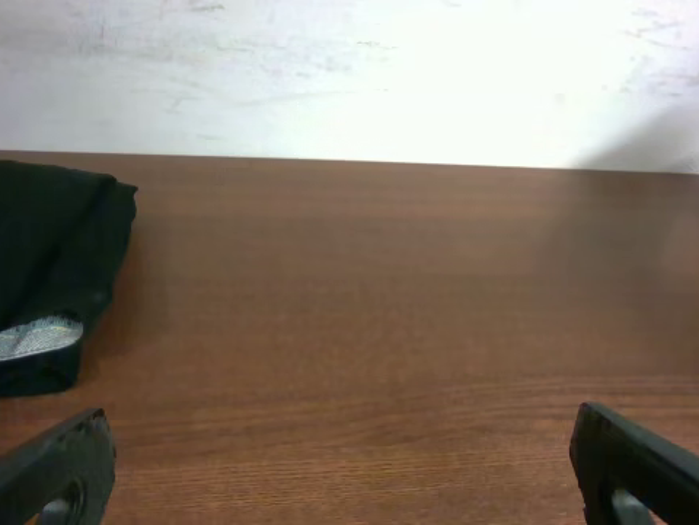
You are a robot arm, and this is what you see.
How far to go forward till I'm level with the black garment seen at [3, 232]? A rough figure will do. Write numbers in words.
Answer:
Twenty-two centimetres.
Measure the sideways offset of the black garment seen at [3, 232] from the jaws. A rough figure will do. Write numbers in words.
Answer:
Left: twenty-three centimetres.
